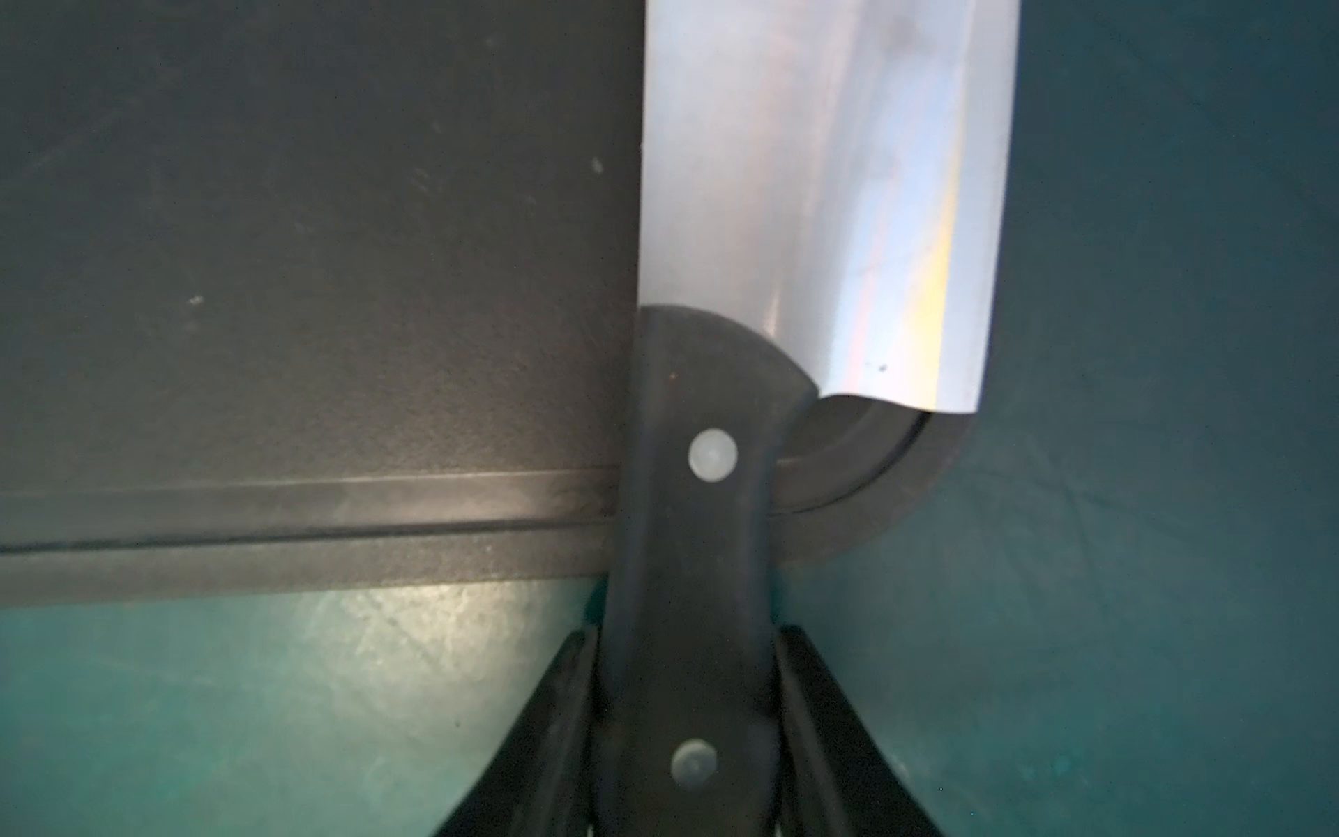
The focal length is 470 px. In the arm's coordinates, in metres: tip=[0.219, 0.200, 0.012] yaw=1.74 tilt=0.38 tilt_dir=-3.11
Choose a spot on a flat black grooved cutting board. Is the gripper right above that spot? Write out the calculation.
Flat black grooved cutting board: pixel (290, 218)
Where the gripper would land: (670, 672)
Offset right in the picture ≈ -0.070 m
Offset up in the picture ≈ 0.082 m
Picture right, in the arm's axes = (cos(yaw), sin(yaw)) = (cos(1.74), sin(1.74)) = (-0.168, 0.986)
Picture up, in the arm's axes = (-sin(yaw), cos(yaw)) = (-0.986, -0.168)
Move = offset right · picture right + offset up · picture up = -0.070 · (-0.168, 0.986) + 0.082 · (-0.986, -0.168) = (-0.069, -0.083) m
New position = tip + move = (0.219, 0.200) + (-0.069, -0.083) = (0.150, 0.117) m
Distance to move = √((-0.069)² + (-0.083)²) = 0.108 m
Lined up (within 0.02 m)? 0.108 ≥ 0.02, so no
